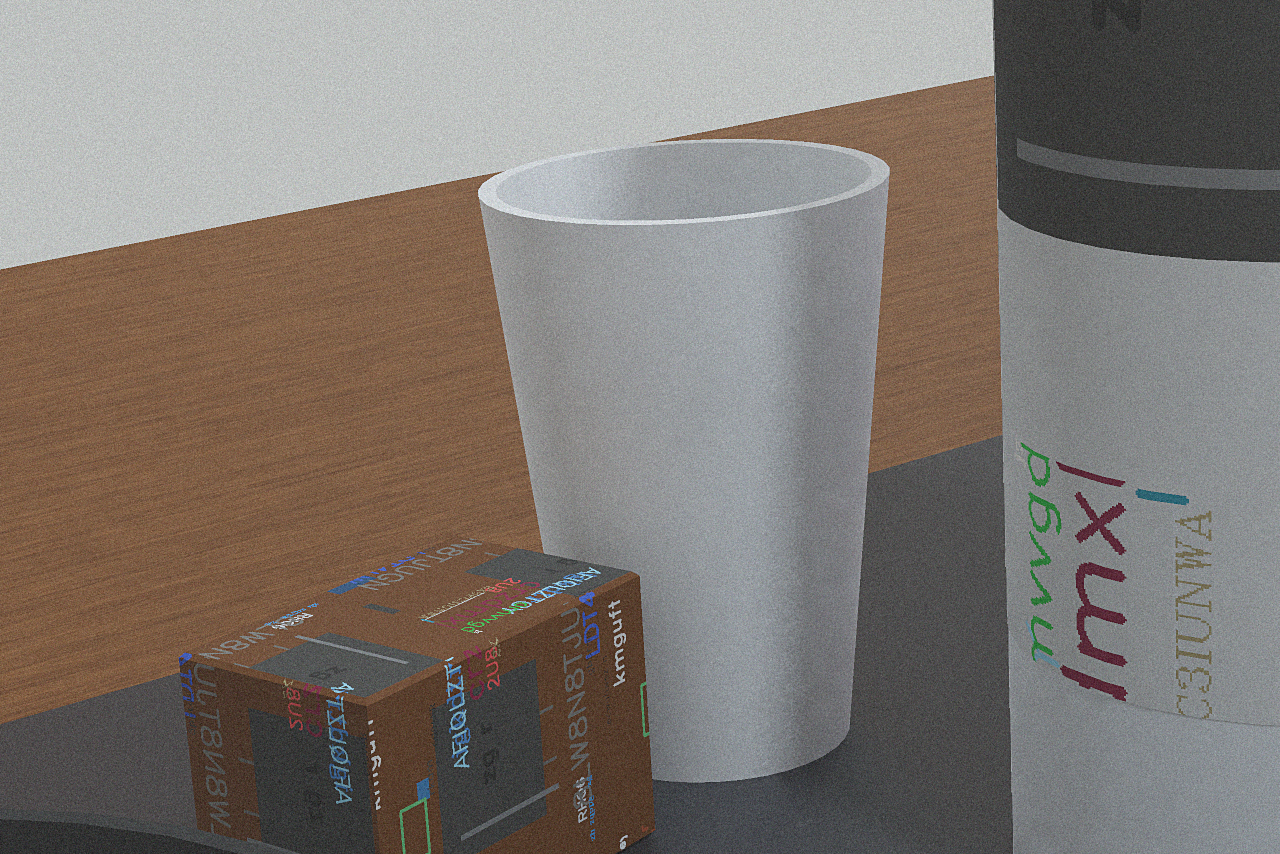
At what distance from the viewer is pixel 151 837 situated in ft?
1.129

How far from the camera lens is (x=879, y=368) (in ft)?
13.145

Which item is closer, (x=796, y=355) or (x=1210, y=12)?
(x=1210, y=12)

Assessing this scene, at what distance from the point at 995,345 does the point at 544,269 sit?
144.24 inches

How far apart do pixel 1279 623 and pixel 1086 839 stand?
0.159ft

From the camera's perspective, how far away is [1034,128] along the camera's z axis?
397 mm

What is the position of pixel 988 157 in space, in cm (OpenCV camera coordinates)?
(64.4, -49.8, 536.2)

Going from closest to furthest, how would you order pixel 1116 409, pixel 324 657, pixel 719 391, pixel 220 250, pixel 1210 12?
pixel 1210 12
pixel 1116 409
pixel 324 657
pixel 719 391
pixel 220 250

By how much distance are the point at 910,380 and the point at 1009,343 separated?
139.25 inches

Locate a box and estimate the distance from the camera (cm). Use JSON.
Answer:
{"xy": [431, 712], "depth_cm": 42.0}

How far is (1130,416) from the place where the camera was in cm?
39.2

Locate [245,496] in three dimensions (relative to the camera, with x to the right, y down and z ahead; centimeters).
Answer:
(-49.0, 8.6, 360.7)

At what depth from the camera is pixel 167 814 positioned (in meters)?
0.487

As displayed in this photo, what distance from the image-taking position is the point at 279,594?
10.647 feet

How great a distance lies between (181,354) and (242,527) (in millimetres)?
874

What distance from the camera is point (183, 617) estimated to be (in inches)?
125.60

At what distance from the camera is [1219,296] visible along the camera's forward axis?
38.0cm

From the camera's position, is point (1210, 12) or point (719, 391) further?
point (719, 391)
